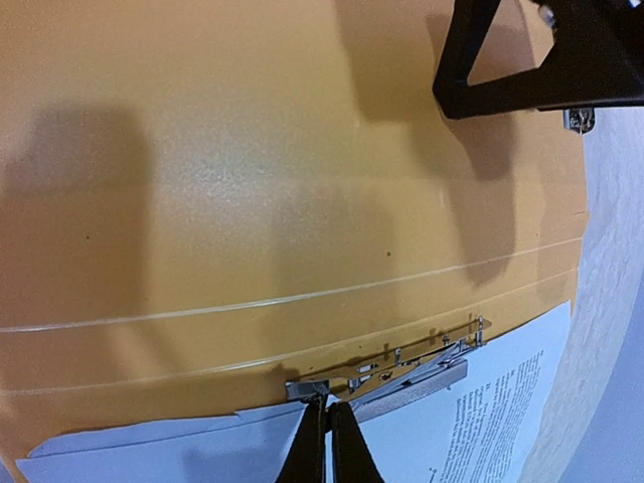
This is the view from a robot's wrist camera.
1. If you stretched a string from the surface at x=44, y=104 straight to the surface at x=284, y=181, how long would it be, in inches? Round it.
3 in.
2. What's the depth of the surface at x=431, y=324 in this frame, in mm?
129 mm.
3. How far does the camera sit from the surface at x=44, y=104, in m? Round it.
0.06 m.
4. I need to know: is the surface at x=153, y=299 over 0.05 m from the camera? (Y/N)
Y.
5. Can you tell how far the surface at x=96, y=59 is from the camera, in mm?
68 mm.
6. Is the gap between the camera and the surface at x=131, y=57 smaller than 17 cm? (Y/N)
Y.
